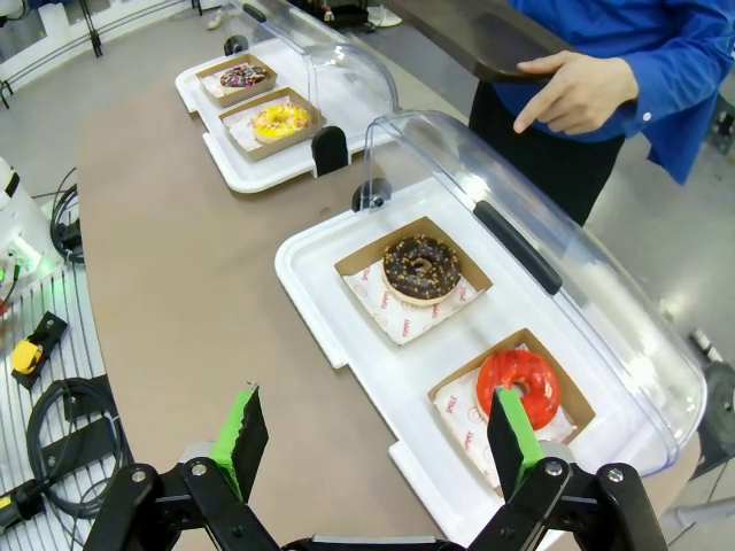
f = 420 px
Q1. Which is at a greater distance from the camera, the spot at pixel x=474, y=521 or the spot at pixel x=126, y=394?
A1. The spot at pixel x=126, y=394.

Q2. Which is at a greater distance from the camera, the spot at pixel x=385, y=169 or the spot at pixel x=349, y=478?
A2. The spot at pixel x=385, y=169.

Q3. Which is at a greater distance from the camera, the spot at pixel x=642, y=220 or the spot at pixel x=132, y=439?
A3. The spot at pixel x=642, y=220.

